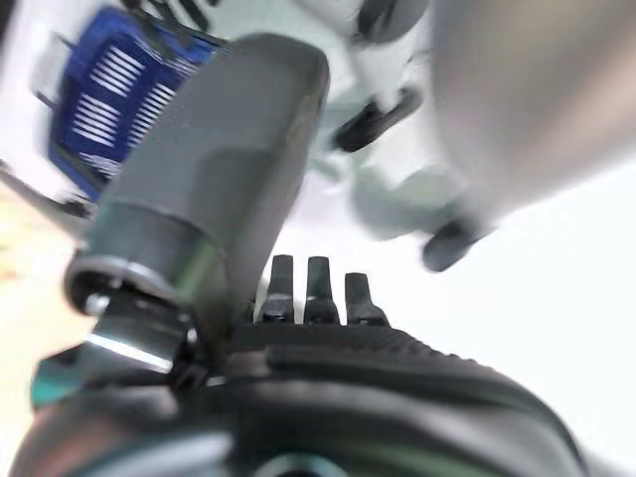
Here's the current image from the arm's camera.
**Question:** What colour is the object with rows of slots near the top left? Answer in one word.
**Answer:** Blue

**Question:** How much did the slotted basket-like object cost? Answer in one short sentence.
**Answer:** I can't tell its price from the photo.

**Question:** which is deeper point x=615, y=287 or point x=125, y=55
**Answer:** point x=125, y=55

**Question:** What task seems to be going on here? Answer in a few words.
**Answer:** Robot hand working over a white surface

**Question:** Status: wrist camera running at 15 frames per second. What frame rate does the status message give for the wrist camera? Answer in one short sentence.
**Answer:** The wrist camera is running at 15 frames per second.

